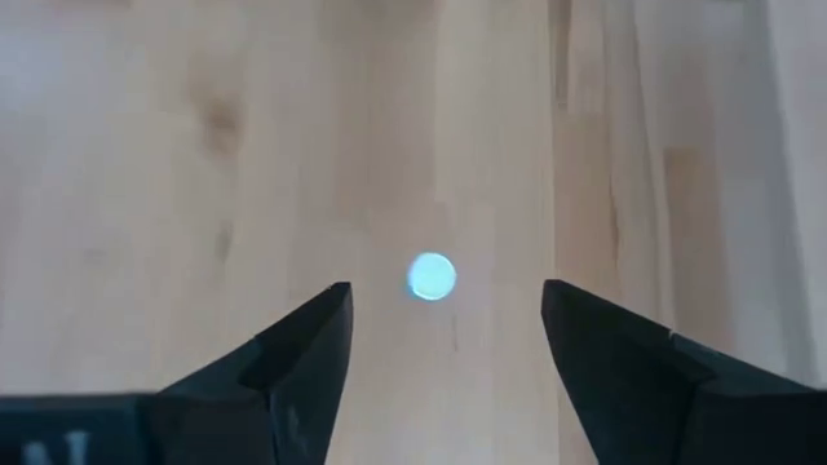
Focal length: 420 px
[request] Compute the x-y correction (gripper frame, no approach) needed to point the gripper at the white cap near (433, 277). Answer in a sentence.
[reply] In the tool frame, pointing the fingers straight at the white cap near (433, 277) calls for a shift of 1 mm to the right and 53 mm down.
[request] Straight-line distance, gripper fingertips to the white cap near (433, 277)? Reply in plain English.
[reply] Straight-line range from the fingertips to the white cap near (433, 277): 130 mm.
